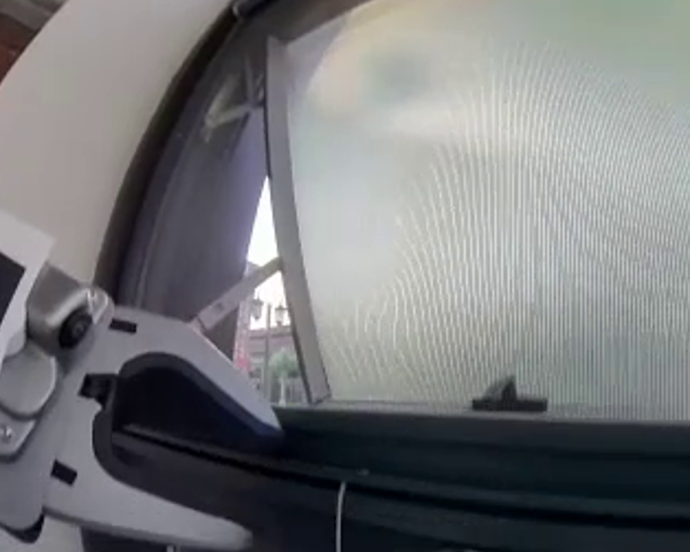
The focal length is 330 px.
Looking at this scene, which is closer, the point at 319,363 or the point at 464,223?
the point at 464,223

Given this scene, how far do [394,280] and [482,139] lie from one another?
0.260m

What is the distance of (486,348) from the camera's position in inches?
18.28

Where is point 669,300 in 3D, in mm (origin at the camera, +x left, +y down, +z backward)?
(-413, -1, -307)

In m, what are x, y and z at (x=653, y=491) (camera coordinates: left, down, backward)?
(-0.115, 0.077, -0.071)

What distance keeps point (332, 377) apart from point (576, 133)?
0.590 m

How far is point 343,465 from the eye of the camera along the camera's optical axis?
152mm

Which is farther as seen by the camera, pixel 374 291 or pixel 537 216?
pixel 374 291

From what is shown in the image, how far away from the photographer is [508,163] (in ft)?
1.501

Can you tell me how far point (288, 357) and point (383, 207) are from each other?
0.323 meters

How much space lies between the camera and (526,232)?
439 millimetres

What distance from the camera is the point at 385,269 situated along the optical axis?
57.7 centimetres

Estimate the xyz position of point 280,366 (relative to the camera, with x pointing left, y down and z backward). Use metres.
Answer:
(0.126, 0.162, -0.634)

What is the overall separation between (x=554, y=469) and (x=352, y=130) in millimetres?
623

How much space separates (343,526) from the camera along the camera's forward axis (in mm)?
138

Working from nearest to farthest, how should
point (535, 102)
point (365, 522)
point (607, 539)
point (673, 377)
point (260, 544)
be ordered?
point (607, 539) → point (365, 522) → point (260, 544) → point (673, 377) → point (535, 102)

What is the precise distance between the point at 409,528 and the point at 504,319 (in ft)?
1.296

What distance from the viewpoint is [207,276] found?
1.878 ft

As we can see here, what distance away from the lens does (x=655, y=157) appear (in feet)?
1.085

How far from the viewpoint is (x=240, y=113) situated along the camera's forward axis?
653mm

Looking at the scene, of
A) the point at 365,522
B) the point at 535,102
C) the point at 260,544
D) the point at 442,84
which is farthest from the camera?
the point at 442,84

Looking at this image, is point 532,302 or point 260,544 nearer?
point 260,544

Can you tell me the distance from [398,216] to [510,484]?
0.493 meters
